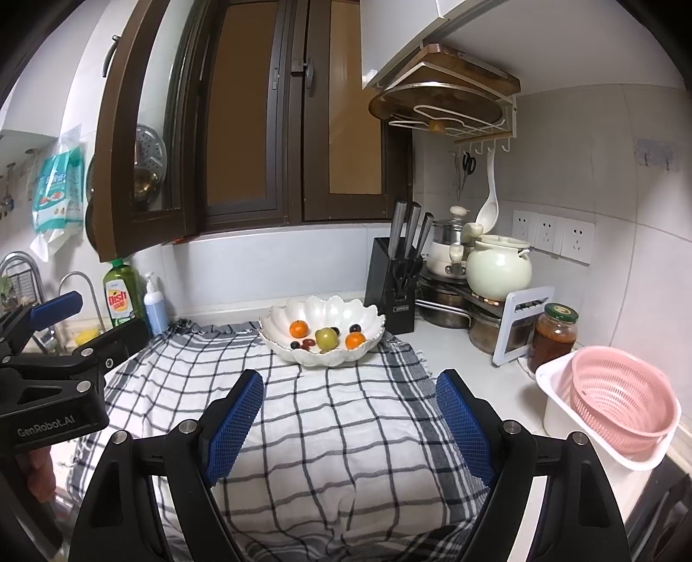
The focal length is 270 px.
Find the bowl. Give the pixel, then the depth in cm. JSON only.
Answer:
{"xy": [281, 318], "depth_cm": 64.3}

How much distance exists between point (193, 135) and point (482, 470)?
2.734 ft

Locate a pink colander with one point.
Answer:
[619, 402]

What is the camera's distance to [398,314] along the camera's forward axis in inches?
25.15

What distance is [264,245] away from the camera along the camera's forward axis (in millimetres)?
670

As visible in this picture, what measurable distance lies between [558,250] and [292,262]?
2.240 ft

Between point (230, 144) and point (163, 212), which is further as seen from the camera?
point (230, 144)

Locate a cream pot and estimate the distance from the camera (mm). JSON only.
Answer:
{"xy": [498, 268], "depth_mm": 472}

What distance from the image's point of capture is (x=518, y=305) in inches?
17.79

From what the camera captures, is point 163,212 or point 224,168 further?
point 224,168

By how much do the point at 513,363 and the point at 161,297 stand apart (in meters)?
0.884

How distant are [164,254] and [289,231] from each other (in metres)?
0.359

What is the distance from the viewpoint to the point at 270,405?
41.0cm

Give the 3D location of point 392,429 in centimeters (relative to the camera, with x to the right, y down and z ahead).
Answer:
(6.4, 19.8, 36.3)

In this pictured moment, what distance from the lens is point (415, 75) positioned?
385mm

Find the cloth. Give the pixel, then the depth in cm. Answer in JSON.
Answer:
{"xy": [325, 432], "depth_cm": 35.9}

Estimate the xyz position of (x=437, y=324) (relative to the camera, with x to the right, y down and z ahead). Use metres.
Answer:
(0.237, 0.075, 0.698)

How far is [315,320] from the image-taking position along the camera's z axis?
0.682 metres

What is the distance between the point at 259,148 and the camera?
0.703m

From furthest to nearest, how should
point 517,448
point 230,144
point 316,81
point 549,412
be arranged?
1. point 230,144
2. point 316,81
3. point 549,412
4. point 517,448

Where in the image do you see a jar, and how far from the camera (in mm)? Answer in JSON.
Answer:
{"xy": [554, 342], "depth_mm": 403}

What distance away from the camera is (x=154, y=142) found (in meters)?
0.461

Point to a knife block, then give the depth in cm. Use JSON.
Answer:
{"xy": [389, 282], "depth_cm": 60.5}
